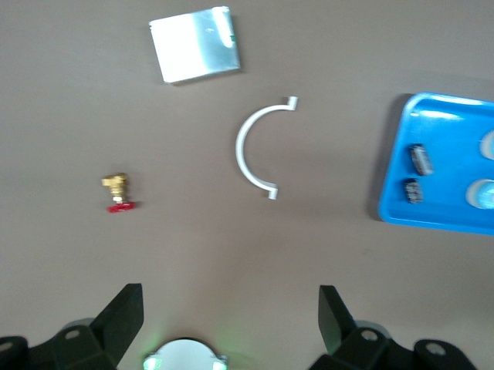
> The white curved bracket — how far ahead of the fingertips along the approach axis?
(1) 0.431 meters
(2) 0.623 meters
(1)
> In which lateral direction, left or right, does the white curved bracket sit relative to the gripper?
(1) right
(2) left
(1)
